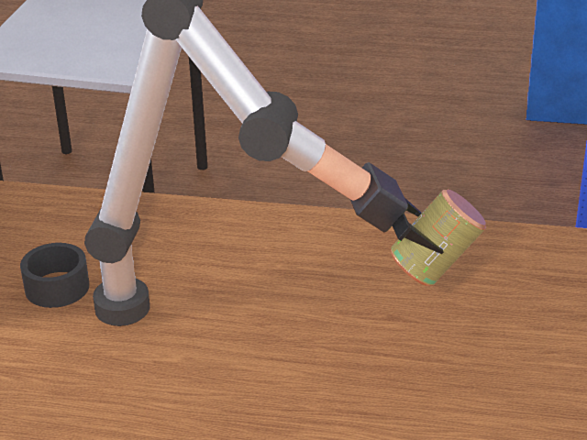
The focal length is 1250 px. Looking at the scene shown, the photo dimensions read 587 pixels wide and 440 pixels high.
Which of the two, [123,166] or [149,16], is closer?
[149,16]

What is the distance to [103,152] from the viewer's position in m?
3.34

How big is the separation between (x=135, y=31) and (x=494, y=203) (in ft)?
3.19

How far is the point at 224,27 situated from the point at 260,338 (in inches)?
92.50

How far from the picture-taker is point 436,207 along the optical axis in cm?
159.0

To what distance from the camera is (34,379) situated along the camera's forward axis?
167.6 centimetres

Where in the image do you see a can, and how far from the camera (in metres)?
(445,231), 1.579 metres

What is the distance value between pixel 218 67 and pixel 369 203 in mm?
248

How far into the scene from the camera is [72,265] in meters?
1.86

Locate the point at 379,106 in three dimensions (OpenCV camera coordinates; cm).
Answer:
(24.1, -31.8, 350.9)

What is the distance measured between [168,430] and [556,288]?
60.9 centimetres

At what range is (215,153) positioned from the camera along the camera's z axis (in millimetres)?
3322

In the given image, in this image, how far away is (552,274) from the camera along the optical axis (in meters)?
1.84

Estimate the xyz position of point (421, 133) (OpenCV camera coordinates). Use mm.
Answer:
(346, -235, 3384)

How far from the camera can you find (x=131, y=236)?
67.04 inches

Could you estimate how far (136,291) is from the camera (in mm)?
1772

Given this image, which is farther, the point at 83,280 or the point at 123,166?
the point at 83,280

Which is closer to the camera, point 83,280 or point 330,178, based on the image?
point 330,178
